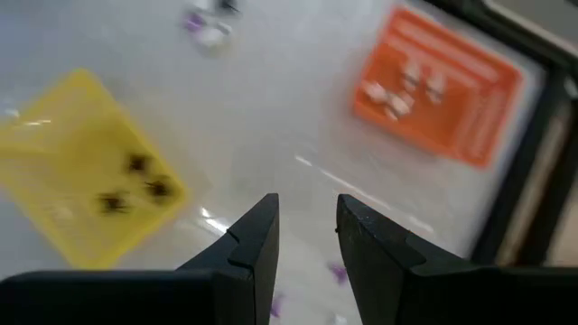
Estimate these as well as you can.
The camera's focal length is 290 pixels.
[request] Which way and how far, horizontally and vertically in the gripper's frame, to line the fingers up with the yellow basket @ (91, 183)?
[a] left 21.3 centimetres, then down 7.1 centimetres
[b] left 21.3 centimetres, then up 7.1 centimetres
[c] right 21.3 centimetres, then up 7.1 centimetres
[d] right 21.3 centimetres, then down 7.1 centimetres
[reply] [a]
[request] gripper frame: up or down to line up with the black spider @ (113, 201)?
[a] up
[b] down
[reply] [b]
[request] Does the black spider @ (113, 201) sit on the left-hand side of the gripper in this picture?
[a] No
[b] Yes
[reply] [b]
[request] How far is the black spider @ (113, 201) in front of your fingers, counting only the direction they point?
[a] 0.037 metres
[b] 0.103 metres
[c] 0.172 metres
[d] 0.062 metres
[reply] [c]
